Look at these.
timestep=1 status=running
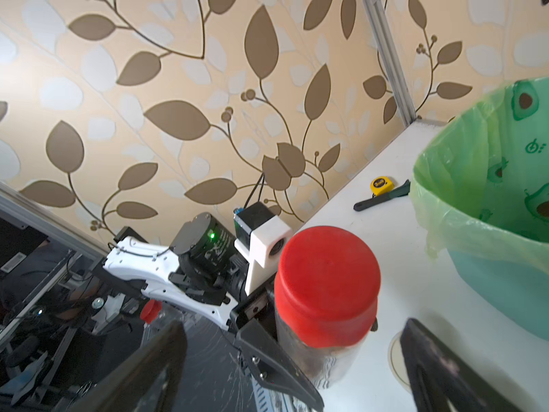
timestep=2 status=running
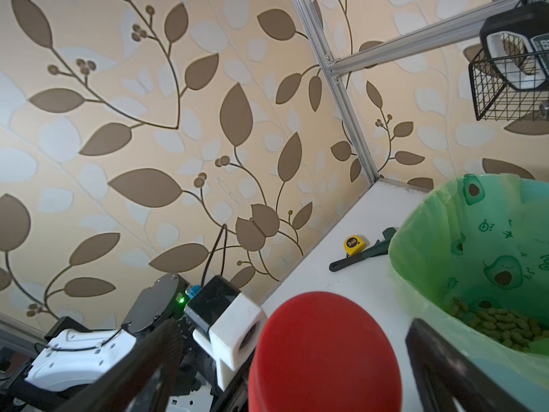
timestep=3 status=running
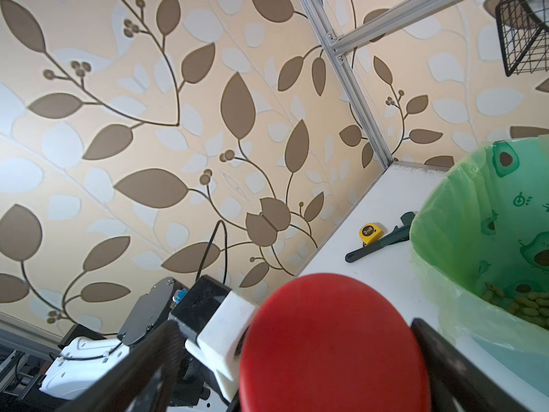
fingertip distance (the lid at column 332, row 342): 2.1cm
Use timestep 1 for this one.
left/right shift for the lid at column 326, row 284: right 2.0cm
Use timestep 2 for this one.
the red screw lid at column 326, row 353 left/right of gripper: right
